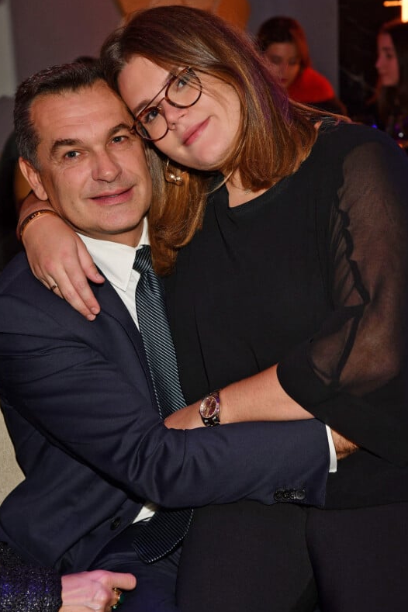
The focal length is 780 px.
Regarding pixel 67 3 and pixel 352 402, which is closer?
pixel 352 402

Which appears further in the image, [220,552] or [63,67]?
[63,67]

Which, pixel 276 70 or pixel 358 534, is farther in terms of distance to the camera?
pixel 276 70

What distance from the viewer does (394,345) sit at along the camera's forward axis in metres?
1.42

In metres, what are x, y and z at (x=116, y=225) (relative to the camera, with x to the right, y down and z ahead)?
(-0.21, -0.19, 1.88)

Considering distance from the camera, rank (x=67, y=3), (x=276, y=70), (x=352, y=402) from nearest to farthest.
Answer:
(x=352, y=402)
(x=276, y=70)
(x=67, y=3)

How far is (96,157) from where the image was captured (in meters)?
1.89

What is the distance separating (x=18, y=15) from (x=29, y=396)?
430 cm

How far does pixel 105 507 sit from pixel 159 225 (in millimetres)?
676

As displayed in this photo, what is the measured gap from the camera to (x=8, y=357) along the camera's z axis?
1.69 m

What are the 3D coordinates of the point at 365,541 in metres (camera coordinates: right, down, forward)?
(0.31, 0.45, 1.48)

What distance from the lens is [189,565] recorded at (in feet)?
5.37

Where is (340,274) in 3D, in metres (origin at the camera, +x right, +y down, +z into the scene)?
(0.26, -0.06, 1.48)

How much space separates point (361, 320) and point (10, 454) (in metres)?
0.99

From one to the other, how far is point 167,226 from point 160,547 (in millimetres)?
736

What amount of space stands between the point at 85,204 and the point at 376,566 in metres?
1.05

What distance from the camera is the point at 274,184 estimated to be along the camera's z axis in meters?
1.66

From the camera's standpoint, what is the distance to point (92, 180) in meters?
1.87

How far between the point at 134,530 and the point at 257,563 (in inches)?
14.2

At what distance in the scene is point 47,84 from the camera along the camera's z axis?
6.22 feet

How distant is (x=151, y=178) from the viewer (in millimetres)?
1961

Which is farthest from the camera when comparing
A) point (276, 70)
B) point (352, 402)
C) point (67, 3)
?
point (67, 3)

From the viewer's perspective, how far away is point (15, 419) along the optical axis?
6.15 feet
